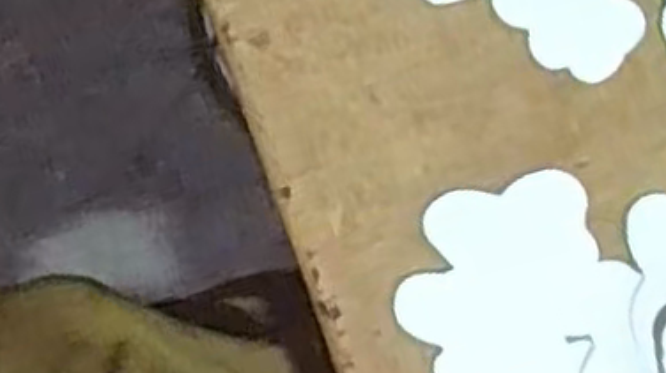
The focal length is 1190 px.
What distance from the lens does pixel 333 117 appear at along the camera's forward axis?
0.327m

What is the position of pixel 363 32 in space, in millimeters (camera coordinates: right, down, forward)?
(9, -44, 335)

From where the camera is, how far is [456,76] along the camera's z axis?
0.332 metres

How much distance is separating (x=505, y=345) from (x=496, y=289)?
0.015 m

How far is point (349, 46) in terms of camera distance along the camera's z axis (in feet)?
1.091

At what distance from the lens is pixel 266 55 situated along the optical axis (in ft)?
1.088

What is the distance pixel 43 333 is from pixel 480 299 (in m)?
0.195

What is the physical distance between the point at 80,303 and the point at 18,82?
2.431 ft

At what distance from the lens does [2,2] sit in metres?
1.174

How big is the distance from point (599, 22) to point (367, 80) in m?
0.069

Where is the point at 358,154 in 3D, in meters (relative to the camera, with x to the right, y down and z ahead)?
(0.007, -0.009, 0.324)

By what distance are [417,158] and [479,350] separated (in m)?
0.054

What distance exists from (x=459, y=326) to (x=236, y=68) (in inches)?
3.69

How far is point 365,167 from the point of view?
0.324 meters

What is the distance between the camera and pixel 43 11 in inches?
46.10

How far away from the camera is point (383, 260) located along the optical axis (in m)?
0.317

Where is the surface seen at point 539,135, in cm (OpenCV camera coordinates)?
(5.7, -1.4, 32.7)

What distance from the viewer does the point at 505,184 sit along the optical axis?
0.323 m
